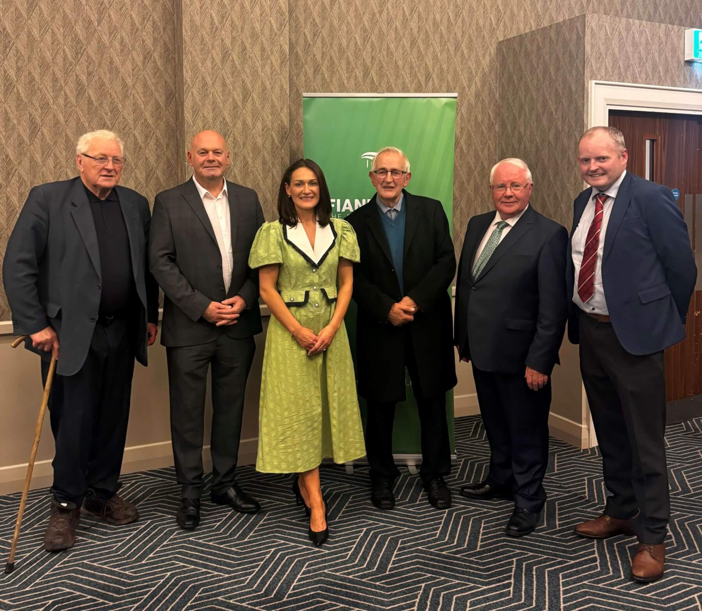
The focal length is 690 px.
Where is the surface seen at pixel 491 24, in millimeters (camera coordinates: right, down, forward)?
(1004, -2008, 4957)

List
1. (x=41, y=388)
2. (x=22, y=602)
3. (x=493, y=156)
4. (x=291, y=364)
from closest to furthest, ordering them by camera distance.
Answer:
(x=22, y=602)
(x=291, y=364)
(x=41, y=388)
(x=493, y=156)

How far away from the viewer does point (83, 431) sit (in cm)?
314

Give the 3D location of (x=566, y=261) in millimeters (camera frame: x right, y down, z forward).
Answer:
(946, -191, 3043)

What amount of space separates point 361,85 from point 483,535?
2.97 metres

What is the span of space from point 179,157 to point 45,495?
2.02 meters

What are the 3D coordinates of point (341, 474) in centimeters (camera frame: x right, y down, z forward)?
(-5, 97, 400)

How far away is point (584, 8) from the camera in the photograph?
5.19 meters

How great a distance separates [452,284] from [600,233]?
2283mm

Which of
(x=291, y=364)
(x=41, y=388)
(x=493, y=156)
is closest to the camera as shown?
(x=291, y=364)

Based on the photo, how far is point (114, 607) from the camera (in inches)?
102

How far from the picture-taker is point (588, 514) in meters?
3.37

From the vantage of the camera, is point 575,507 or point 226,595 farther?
point 575,507

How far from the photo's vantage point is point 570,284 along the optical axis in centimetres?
298

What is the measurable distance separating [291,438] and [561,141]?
2.67 m

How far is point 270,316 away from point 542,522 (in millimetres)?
1739

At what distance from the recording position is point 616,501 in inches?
122

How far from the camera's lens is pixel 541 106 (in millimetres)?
4633

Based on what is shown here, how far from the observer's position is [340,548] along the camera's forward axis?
3061 millimetres

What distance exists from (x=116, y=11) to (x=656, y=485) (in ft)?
12.0

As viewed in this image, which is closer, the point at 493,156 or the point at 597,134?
the point at 597,134

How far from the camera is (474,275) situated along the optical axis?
3289 millimetres

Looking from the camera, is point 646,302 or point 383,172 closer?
point 646,302
